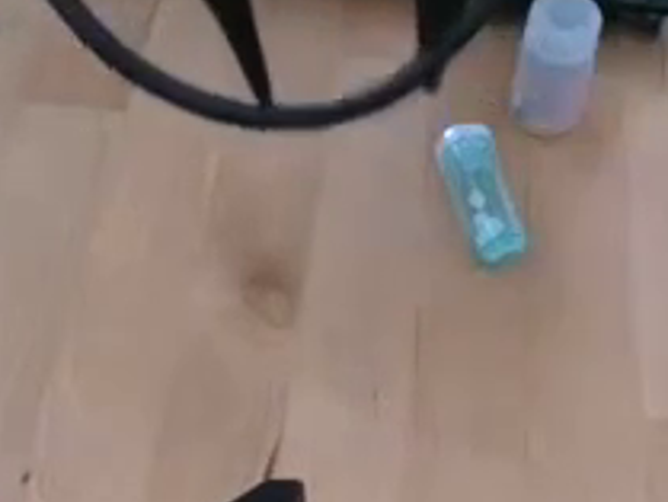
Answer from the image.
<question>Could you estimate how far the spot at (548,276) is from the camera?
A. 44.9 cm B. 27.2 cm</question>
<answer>A</answer>
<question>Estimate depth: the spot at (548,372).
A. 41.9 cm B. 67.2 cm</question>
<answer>A</answer>
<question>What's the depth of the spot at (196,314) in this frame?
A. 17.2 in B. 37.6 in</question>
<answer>A</answer>
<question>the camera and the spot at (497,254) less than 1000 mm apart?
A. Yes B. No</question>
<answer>A</answer>
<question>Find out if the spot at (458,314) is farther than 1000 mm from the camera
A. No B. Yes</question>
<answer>A</answer>
